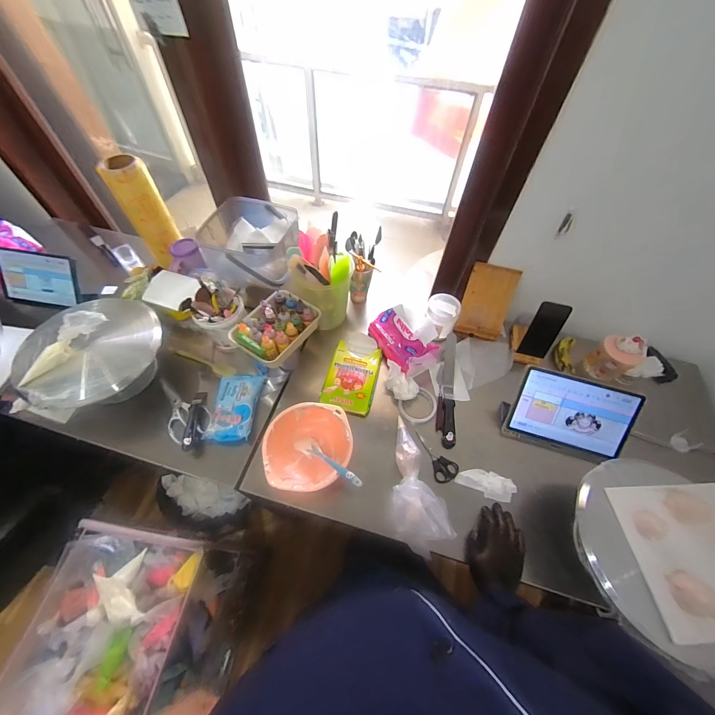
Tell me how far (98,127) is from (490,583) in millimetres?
1866

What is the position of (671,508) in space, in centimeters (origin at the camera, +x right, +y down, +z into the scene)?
(53.8, 25.8, 52.7)

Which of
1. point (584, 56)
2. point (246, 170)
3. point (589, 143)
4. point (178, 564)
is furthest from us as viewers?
point (246, 170)

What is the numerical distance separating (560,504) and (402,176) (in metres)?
2.137

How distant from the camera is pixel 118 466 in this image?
1109 mm

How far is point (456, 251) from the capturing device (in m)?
0.871

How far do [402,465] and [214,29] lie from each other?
1026mm

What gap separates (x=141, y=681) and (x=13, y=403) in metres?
0.643

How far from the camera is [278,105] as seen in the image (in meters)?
1.879

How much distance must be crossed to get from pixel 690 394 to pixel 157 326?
132.2 cm

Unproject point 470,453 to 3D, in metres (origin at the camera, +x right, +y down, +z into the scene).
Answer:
(0.263, 0.222, 0.716)

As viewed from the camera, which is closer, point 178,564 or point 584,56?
point 584,56

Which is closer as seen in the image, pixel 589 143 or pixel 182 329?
pixel 589 143

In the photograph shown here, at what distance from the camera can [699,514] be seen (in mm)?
516

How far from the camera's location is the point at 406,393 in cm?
76.5

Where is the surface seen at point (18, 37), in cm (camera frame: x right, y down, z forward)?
(-97.1, -91.6, 88.1)

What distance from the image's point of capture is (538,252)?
0.770m

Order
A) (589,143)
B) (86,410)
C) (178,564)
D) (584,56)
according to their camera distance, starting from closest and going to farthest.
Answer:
(584,56), (589,143), (178,564), (86,410)

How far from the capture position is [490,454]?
723mm

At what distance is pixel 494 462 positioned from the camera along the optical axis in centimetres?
71.8

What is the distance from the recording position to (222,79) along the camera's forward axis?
73.9 cm

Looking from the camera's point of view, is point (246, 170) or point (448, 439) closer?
point (448, 439)

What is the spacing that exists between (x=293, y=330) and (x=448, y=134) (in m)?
1.774
